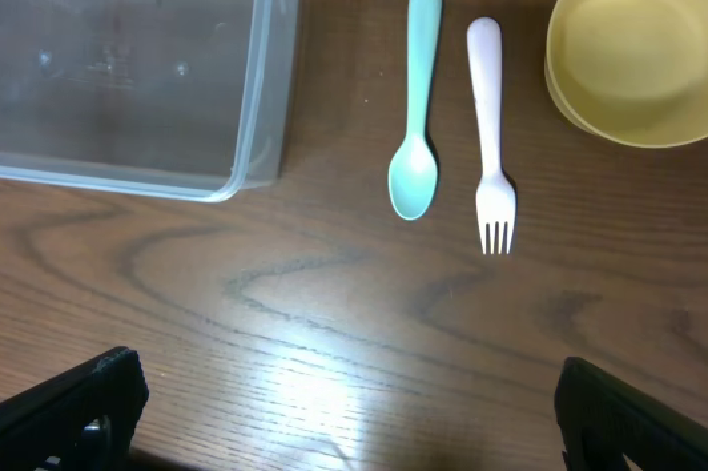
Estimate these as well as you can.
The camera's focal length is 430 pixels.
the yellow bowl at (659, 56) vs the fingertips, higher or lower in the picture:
higher
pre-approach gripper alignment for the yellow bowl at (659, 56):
0.201 metres to the right, then 0.058 metres up
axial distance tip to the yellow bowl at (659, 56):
0.225 metres
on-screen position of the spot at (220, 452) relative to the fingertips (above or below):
below
